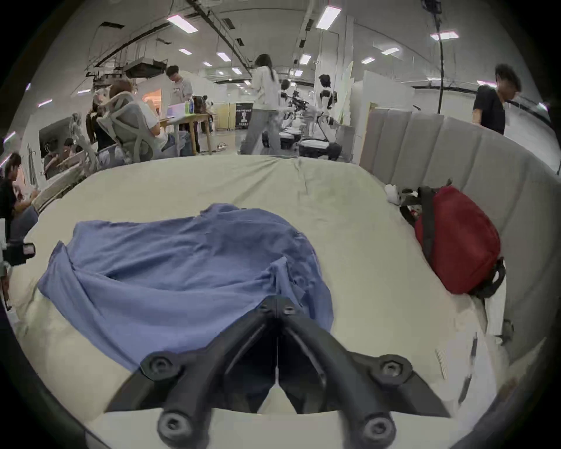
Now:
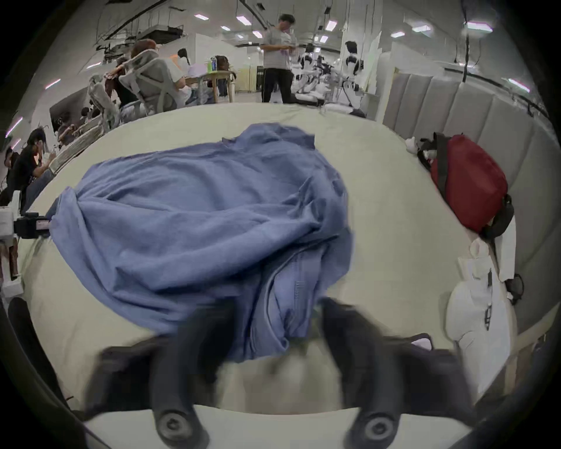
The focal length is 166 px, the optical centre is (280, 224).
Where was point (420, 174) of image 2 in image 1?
[404, 237]
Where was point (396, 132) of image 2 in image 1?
[375, 175]
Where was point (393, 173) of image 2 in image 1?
[374, 252]
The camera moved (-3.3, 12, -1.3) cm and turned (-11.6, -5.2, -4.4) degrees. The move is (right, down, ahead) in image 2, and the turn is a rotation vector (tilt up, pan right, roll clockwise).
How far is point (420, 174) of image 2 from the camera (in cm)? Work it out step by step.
In image 1: (404, 237)
Lens distortion: too large to triangulate
Estimated depth ≈ 32.0 cm
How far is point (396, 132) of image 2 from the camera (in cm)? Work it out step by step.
In image 1: (375, 175)
Lens distortion: too large to triangulate
Estimated depth ≈ 60.9 cm
